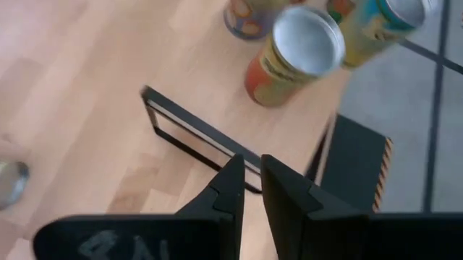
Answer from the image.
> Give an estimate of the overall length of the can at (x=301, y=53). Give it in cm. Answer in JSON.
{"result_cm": 11.0}
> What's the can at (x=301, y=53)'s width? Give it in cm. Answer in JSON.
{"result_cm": 5.7}
